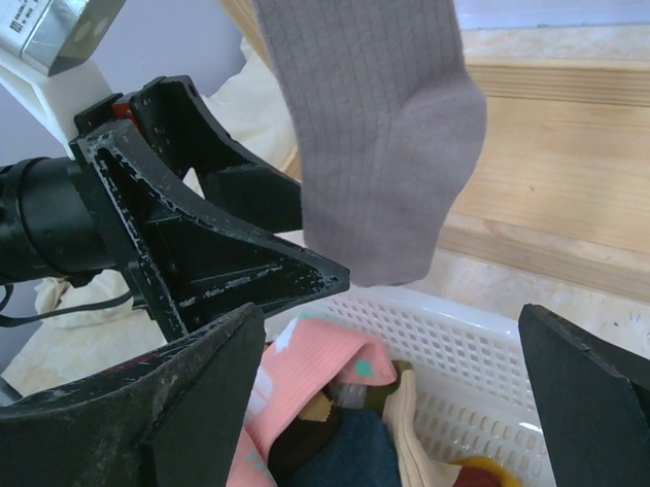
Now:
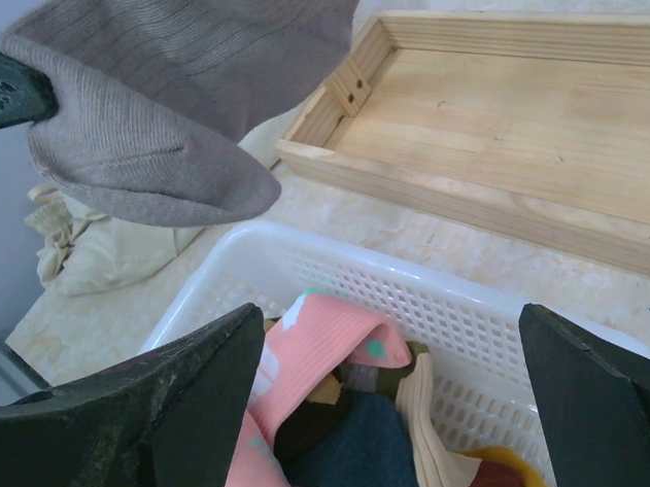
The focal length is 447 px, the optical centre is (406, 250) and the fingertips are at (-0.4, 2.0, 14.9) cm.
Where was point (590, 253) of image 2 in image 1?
[559, 274]
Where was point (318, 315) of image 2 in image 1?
[309, 337]
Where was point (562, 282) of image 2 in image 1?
[536, 301]
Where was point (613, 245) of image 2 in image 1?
[578, 266]
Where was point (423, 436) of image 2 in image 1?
[407, 444]
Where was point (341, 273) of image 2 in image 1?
[330, 297]
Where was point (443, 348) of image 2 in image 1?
[426, 365]
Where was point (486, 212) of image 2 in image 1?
[465, 239]
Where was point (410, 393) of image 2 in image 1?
[395, 407]
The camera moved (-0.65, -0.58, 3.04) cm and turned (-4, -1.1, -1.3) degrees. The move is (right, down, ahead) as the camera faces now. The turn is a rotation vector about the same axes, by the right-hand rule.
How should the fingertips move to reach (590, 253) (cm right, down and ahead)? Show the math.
Same point in image 1: (559, 274)
Lens distortion: small
Corrected for the turn = (559, 274) rotated by (4, 1.1, 1.3) degrees = (568, 246)
Disparity in x = 568 - 590 = -22 px
Pixels from centre = 568 - 406 = 162 px
Depth = (focal length * move right - pixels from centre * move ahead) / disparity = (447 * (-0.65) - 162 * 3.04) / (-22) = (-290.55 - 492.48) / (-22) = -783.03 / (-22) = 35.6 cm
Right of the camera: about 14.8 cm
Down from the camera: about 0.3 cm
Offset = (right, down, depth) - fingertips = (14.8, 0.3, 35.6) - (-0.4, 2.0, 14.9) = (15.2, -1.7, 20.7) cm
Would closing now pinch that exact spot? no
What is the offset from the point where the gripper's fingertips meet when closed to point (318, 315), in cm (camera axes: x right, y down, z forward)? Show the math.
Same point in image 1: (309, 337)
Lens distortion: small
Corrected for the turn = (309, 337) rotated by (4, 1.1, 1.3) degrees = (317, 303)
Disparity in y = 303 - 315 = -12 px
Pixels from centre = 303 - 250 = 53 px
Depth = (focal length * move down - pixels from centre * move ahead) / disparity = (447 * (-0.58) - 53 * 3.04) / (-12) = (-259.26 - 161.12) / (-12) = -420.38 / (-12) = 35.0 cm
Right of the camera = (x - centre x) * depth / focal length = (318 - 406) * 35.0 / 447 = -6.9 cm
Down from the camera = (y - centre y) * depth / focal length = (315 - 250) * 35.0 / 447 = 5.1 cm
Offset = (right, down, depth) - fingertips = (-6.9, 5.1, 35.0) - (-0.4, 2.0, 14.9) = (-6.5, 3.1, 20.1) cm
Would closing now pinch that exact spot? no
